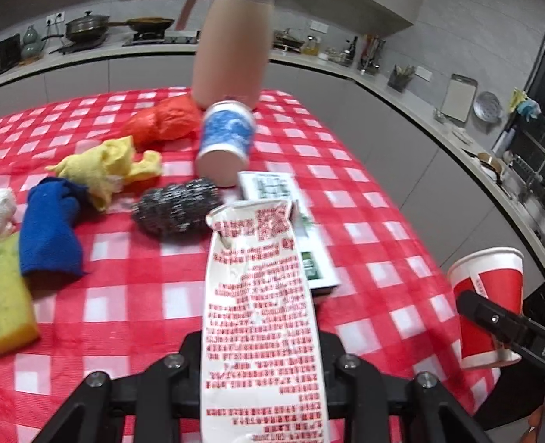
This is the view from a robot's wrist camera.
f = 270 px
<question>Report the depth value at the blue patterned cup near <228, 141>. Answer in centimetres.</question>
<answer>25.0 cm</answer>
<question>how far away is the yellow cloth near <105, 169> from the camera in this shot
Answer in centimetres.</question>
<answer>19.6 cm</answer>
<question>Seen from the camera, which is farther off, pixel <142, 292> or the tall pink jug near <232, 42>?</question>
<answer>the tall pink jug near <232, 42></answer>
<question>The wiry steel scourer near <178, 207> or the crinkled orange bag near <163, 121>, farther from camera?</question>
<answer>the crinkled orange bag</answer>
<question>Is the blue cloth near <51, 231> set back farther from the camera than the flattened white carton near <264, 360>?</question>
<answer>yes</answer>
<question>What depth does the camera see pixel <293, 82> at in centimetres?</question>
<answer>162.2 cm</answer>
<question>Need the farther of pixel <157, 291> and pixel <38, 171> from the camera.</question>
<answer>pixel <38, 171></answer>
